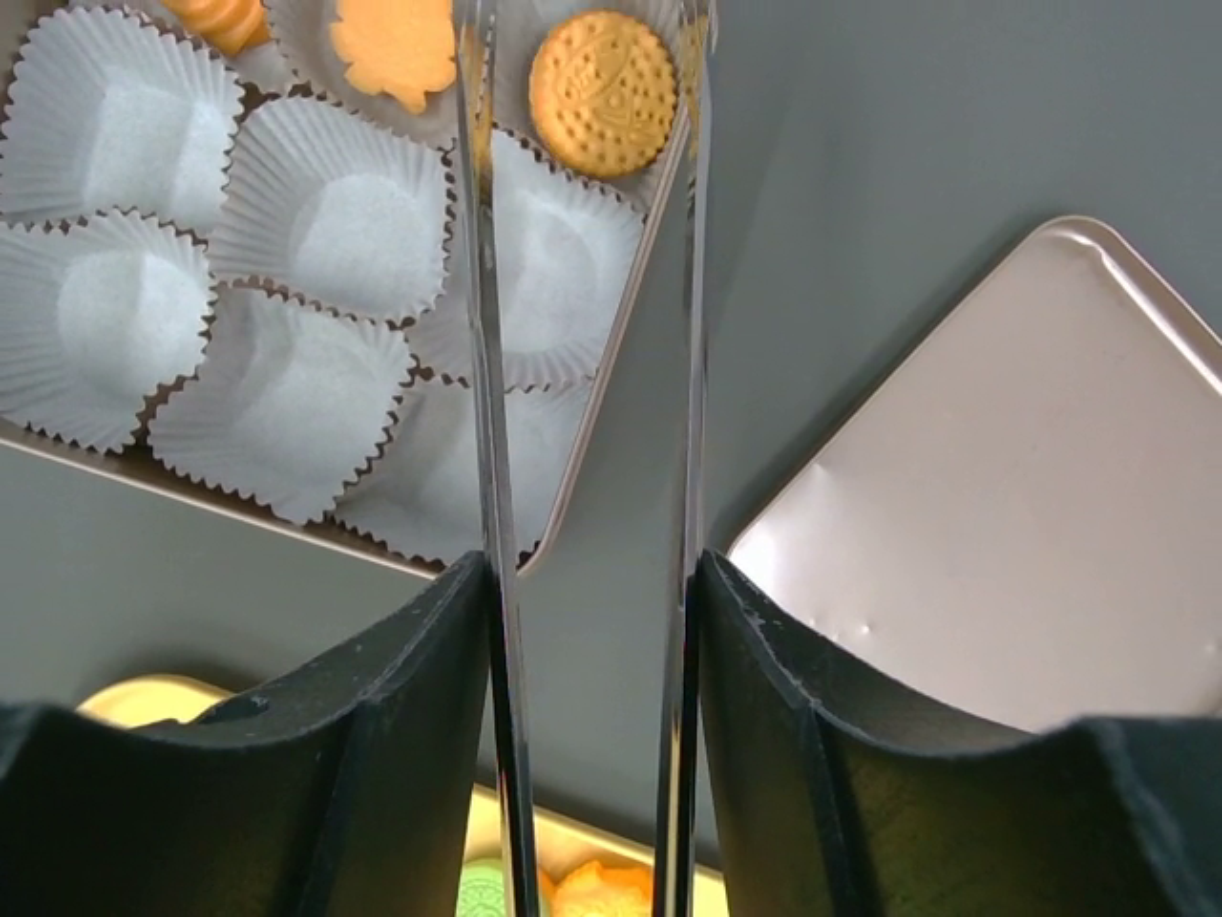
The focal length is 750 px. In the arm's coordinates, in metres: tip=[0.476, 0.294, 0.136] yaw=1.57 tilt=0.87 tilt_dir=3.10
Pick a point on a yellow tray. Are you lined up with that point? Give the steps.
Yellow tray: pixel (138, 702)
Where the gripper would land, going straight down: (581, 521)
Gap right in the image ~ -0.149 m
Gap up in the image ~ -0.061 m
Image right, in the arm's axes = (cos(yaw), sin(yaw)) = (cos(1.57), sin(1.57)) = (0.001, 1.000)
Image up, in the arm's axes = (-sin(yaw), cos(yaw)) = (-1.000, 0.001)
Move = gap right * image right + gap up * image up = -0.149 * (0.001, 1.000) + (-0.061) * (-1.000, 0.001) = (0.061, -0.149) m
Target = tip + move = (0.476, 0.294) + (0.061, -0.149) = (0.537, 0.145) m
Distance to move = sqrt(0.061**2 + (-0.149)**2) = 0.161 m
Lined up (within 0.02 m)? 0.161 >= 0.02, so no
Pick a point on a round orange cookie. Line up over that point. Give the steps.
Round orange cookie: pixel (604, 96)
Where the gripper would land, going straight down: (581, 521)
Gap right in the image ~ 0.006 m
Gap up in the image ~ 0.133 m
Image right, in the arm's axes = (cos(yaw), sin(yaw)) = (cos(1.57), sin(1.57)) = (0.001, 1.000)
Image up, in the arm's axes = (-sin(yaw), cos(yaw)) = (-1.000, 0.001)
Move = gap right * image right + gap up * image up = 0.006 * (0.001, 1.000) + 0.133 * (-1.000, 0.001) = (-0.133, 0.006) m
Target = tip + move = (0.476, 0.294) + (-0.133, 0.006) = (0.343, 0.300) m
Distance to move = sqrt((-0.133)**2 + 0.006**2) = 0.133 m
Already lined up (within 0.02 m)? 0.133 >= 0.02, so no
